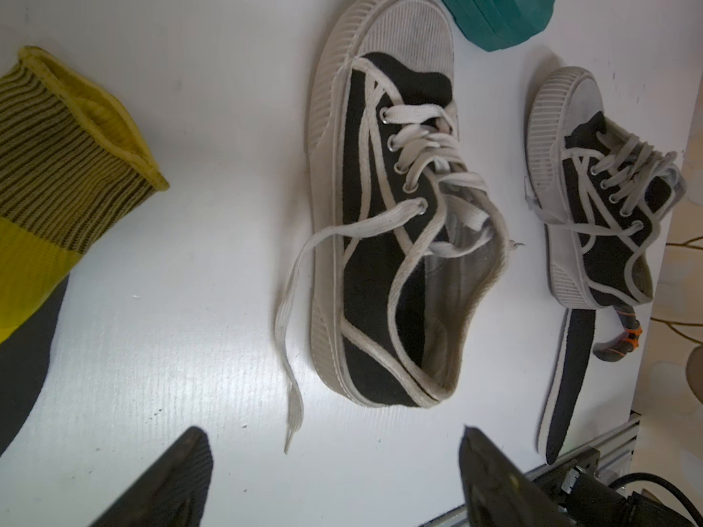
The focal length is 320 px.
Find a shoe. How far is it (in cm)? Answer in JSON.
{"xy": [407, 241], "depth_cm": 15.8}
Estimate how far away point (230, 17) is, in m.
0.170
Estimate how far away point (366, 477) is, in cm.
27.2
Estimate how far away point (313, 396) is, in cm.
23.2
